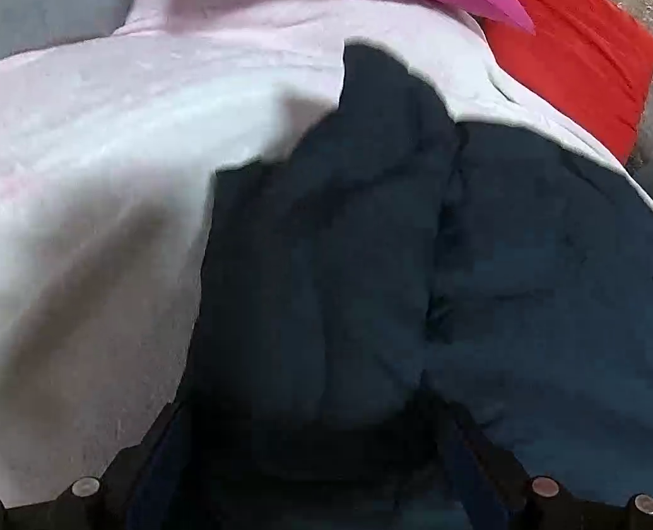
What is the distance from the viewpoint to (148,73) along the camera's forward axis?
0.864 ft

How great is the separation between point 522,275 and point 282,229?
0.343ft

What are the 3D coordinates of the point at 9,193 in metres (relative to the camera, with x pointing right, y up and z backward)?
(-0.184, 0.048, -0.169)

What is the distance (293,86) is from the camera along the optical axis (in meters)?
0.299

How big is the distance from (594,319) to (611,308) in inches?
0.76

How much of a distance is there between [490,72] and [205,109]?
39.0 centimetres

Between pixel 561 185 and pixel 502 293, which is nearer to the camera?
pixel 502 293

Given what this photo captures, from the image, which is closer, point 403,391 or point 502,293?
point 403,391

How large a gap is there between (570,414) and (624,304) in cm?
8.4

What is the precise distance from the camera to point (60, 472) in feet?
0.370

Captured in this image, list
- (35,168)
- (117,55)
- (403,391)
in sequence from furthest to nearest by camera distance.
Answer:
1. (117,55)
2. (35,168)
3. (403,391)

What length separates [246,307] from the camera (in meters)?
0.121

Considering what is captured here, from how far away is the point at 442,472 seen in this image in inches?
4.00

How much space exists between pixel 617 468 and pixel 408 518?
10.3cm

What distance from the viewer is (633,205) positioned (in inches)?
8.04

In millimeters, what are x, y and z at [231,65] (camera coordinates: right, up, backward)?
(-79, 173, -294)

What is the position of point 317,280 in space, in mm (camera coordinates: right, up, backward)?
(-3, -5, -131)

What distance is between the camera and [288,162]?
0.534 ft

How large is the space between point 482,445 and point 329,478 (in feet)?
0.145

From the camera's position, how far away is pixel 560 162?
0.210 m

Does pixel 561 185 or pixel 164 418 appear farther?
pixel 561 185

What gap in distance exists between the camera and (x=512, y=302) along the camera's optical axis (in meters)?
0.146

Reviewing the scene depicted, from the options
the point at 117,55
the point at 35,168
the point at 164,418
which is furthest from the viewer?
the point at 117,55
